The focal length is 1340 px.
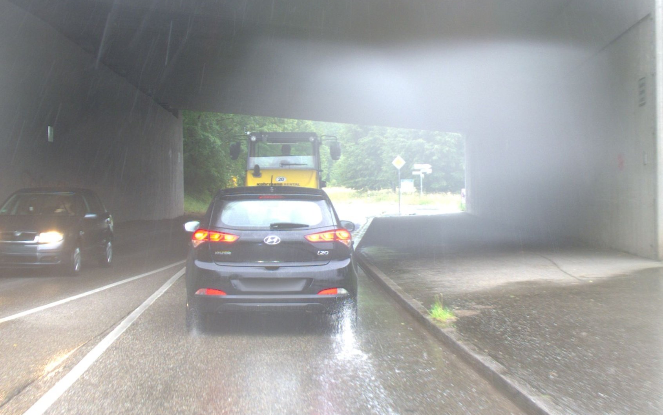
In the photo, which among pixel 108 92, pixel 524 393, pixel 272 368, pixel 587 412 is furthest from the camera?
pixel 108 92

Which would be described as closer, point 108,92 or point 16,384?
point 16,384

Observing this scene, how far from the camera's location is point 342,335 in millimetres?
12610

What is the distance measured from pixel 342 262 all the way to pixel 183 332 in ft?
5.36

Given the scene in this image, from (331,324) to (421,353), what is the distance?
2.92ft

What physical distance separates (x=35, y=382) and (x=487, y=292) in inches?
309

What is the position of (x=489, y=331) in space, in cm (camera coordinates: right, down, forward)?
(147, 115, 1256)

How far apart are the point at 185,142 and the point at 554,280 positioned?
43.9m

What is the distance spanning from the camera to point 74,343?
12474mm

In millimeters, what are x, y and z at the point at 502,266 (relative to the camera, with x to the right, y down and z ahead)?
(2723, 933, 21503)

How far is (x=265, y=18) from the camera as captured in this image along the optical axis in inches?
1547

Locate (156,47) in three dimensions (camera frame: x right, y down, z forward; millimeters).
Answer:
(-5974, -5413, 45777)

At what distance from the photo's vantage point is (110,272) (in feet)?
73.3

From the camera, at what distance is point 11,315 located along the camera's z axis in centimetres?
1508

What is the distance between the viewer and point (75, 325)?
1410cm

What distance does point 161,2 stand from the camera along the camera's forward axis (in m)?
37.2

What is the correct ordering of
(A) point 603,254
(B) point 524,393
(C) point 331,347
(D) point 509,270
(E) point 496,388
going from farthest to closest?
(A) point 603,254 > (D) point 509,270 > (C) point 331,347 > (E) point 496,388 > (B) point 524,393

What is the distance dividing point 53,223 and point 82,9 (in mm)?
20496

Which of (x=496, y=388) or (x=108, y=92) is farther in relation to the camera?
(x=108, y=92)

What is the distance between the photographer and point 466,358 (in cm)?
1126

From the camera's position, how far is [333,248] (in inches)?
496

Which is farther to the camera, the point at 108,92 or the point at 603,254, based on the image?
the point at 108,92

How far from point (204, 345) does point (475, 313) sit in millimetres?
3202
